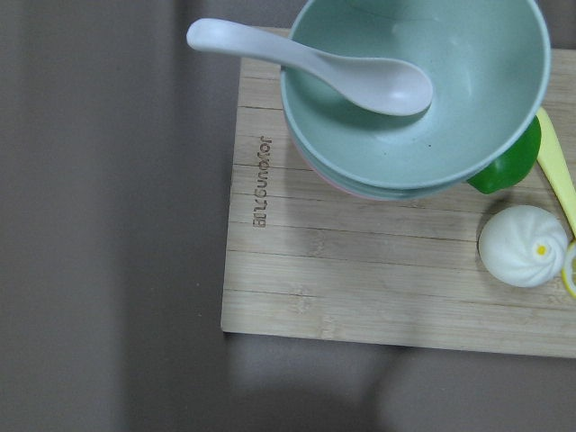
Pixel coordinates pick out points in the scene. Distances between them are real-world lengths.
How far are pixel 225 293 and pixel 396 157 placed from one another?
167 mm

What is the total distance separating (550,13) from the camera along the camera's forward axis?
332mm

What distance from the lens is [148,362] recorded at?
338 millimetres

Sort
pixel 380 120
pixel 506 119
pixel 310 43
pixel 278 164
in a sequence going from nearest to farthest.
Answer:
pixel 506 119 < pixel 310 43 < pixel 380 120 < pixel 278 164

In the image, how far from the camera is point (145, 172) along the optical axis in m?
0.336

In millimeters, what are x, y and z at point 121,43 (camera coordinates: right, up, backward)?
(-136, 138, -335)

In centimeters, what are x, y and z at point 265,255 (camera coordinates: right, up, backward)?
(-1.8, -3.2, -32.6)

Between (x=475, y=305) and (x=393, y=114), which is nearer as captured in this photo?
(x=393, y=114)

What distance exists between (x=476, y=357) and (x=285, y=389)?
0.510 feet

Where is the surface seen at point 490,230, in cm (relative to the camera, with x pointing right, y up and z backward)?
(14.9, -1.2, -30.6)

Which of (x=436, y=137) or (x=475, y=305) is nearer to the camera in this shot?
(x=436, y=137)

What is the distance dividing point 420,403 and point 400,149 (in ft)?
0.686

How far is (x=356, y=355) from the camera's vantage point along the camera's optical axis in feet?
1.100

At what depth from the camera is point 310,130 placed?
0.245 m

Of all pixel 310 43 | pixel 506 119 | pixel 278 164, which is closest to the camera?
pixel 506 119

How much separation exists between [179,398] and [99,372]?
2.70 inches

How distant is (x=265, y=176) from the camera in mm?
324

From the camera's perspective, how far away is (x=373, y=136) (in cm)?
26.8

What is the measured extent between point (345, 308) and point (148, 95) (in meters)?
0.232

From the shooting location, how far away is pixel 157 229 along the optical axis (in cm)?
33.6

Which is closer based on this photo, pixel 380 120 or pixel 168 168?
pixel 380 120

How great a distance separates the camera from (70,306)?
33.8cm

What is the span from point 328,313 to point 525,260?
14.6 centimetres
